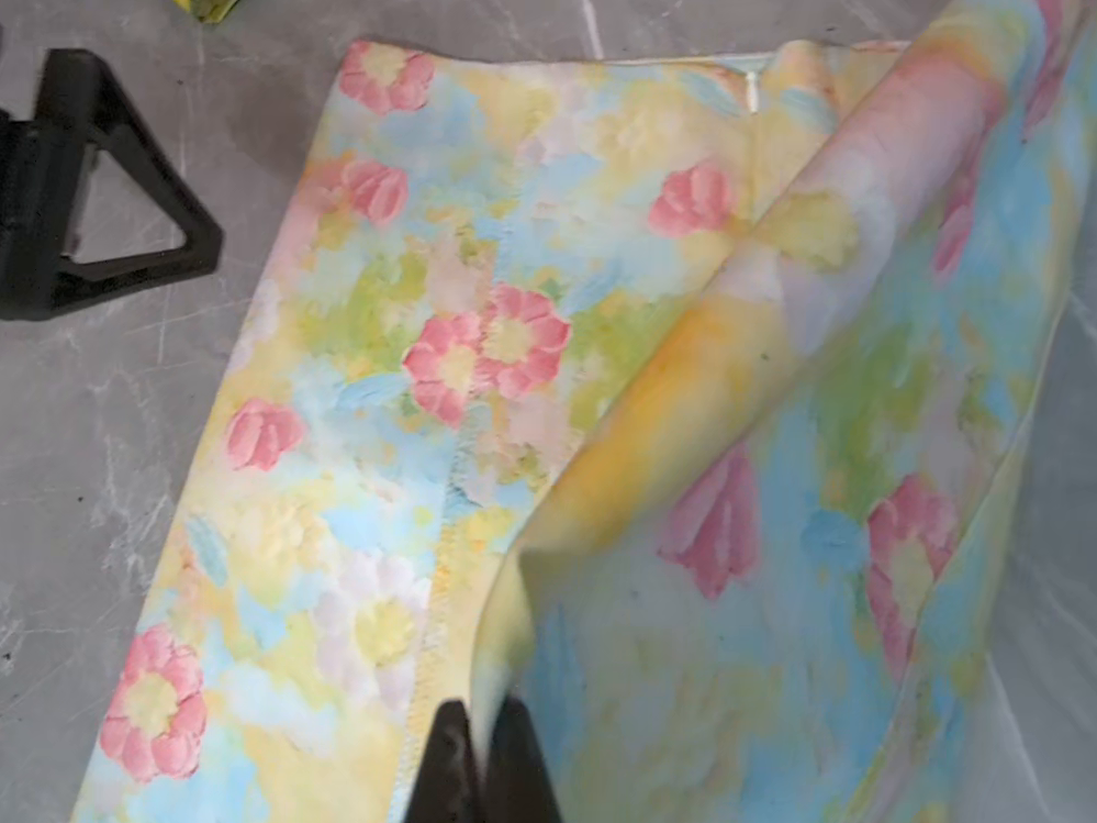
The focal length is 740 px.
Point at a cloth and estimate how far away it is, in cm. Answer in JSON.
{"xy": [577, 315], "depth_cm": 29.8}
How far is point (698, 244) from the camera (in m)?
0.297
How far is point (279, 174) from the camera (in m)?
0.356
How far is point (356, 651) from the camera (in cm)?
27.4
